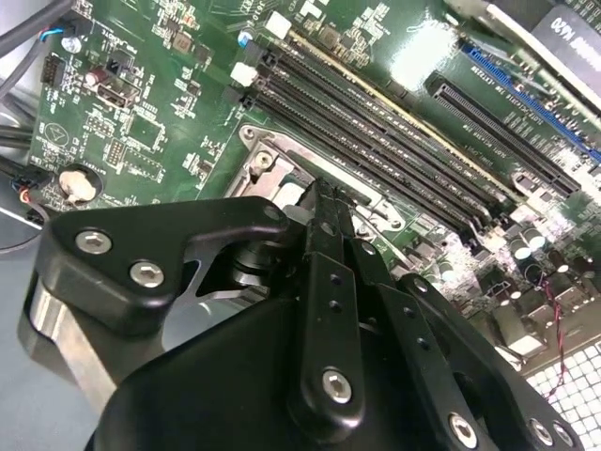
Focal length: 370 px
closer to camera: the spot at pixel (135, 318) or the spot at pixel (314, 74)?

the spot at pixel (135, 318)

The spot at pixel (210, 94) — depth?

17.5 centimeters

Distance of the spot at pixel (260, 361) from the lens?

6.9 centimeters

Tell me how far it is between the spot at pixel (210, 94) and the spot at pixel (579, 241).

21.3 centimeters

between the spot at pixel (142, 144) and the spot at pixel (192, 58) which is further from camera

the spot at pixel (142, 144)

how far away is the spot at pixel (579, 241) from the camera in this shot

20.6 centimeters

Checking: how far is the spot at pixel (142, 144) from the spot at pixel (135, 318)?

14.9 centimeters

Quick check: how far is the spot at pixel (192, 58) from the spot at pixel (314, 74)?

5.5 centimeters

